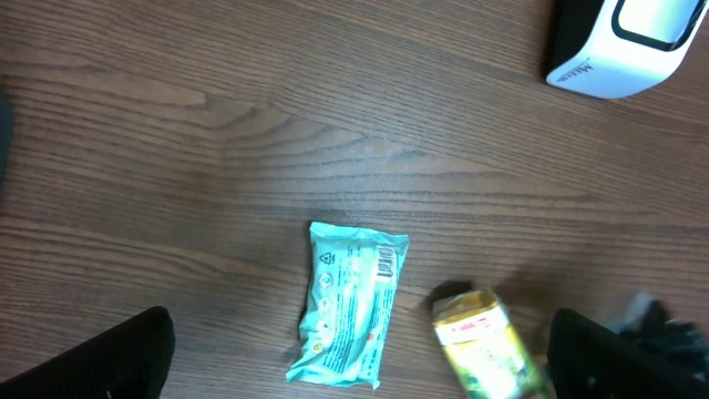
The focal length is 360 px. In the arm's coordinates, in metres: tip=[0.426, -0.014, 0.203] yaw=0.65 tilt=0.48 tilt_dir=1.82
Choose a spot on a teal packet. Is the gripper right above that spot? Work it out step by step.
Teal packet: pixel (358, 254)
Spot straight below the gripper: (304, 237)
Error right in the picture ≈ 0.042 m
Error up in the picture ≈ -0.011 m
Picture right, in the arm's axes = (cos(yaw), sin(yaw)) = (cos(0.65), sin(0.65)) = (0.796, 0.605)
Picture up, in the arm's axes = (-sin(yaw), cos(yaw)) = (-0.605, 0.796)
Move = error right * picture right + error up * picture up = 0.042 * (0.796, 0.605) + (-0.011) * (-0.605, 0.796) = (0.040, 0.017) m
Target = tip + move = (0.426, -0.014) + (0.040, 0.017) = (0.466, 0.003) m
Distance to move = sqrt(0.040^2 + 0.017^2) = 0.043 m
Lined up (within 0.02 m)? 0.043 >= 0.02, so no
